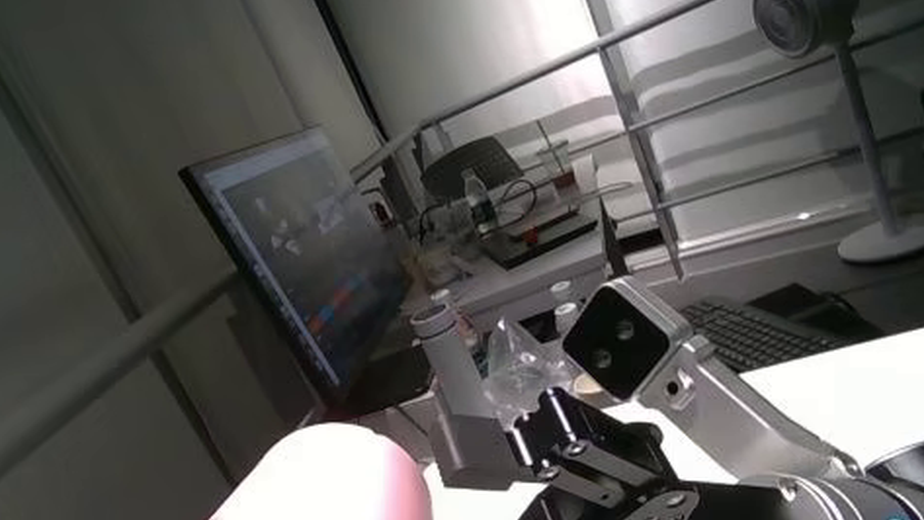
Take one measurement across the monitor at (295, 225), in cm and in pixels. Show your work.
Real size ≈ 35.7 cm
Opposite edges: (248, 149), (372, 346)
Size in pixels = √((372 - 248)² + (346 - 149)²) = 233 px
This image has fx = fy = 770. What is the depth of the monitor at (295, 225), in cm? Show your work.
Distance = focal length · real size / size in pixels = 770 · 35.7 / 233 = 118.0 cm
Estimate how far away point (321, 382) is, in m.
1.03
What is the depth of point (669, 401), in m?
0.34
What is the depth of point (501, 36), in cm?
293.5
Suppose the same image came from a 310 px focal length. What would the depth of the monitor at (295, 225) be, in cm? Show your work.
Distance = focal length · real size / size in pixels = 310 · 35.7 / 233 = 47.5 cm
